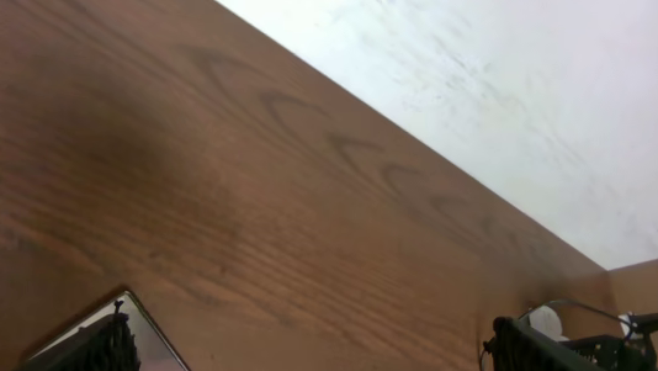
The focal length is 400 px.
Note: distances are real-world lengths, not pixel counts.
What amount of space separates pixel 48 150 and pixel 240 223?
16.9 cm

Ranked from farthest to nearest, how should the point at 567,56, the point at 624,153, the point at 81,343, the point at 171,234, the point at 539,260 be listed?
the point at 539,260
the point at 624,153
the point at 567,56
the point at 171,234
the point at 81,343

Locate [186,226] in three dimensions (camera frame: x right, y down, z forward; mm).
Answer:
(-128, 37, 356)

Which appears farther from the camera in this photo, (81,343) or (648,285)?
(648,285)

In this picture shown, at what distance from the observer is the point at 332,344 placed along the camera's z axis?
1.331 feet

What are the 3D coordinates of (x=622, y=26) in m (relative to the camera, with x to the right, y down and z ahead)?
(0.349, -0.188, 0.480)

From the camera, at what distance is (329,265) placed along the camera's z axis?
0.444 m

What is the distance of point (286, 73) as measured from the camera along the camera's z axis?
0.523m

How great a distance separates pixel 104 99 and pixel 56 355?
0.336 m

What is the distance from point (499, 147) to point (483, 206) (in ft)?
0.380

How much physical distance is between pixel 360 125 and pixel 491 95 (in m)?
0.194

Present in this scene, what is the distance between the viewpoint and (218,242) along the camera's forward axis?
36.9 centimetres

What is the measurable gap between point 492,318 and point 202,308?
0.460 meters

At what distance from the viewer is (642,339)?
0.557 meters

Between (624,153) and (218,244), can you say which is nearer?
(218,244)

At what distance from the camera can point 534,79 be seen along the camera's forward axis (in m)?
0.554

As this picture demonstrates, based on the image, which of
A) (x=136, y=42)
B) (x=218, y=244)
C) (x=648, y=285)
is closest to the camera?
(x=218, y=244)

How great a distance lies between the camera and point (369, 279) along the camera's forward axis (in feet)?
1.556

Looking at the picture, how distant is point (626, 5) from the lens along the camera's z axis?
460mm

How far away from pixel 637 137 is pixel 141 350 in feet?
2.419

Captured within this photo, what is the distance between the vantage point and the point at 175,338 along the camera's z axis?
1.029 ft

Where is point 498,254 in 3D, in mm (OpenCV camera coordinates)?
(295, 121, 696)

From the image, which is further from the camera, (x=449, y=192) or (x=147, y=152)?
(x=449, y=192)
